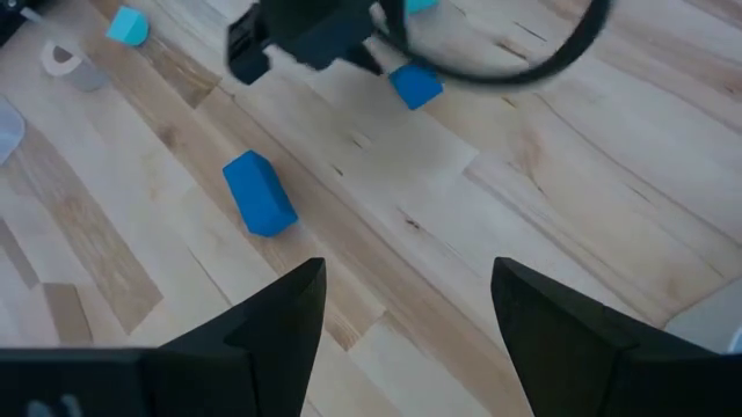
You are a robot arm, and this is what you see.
1. State the distance between the gripper fingertips and the blue block seen at [263, 204]. (in millimeters) Digits only.
200
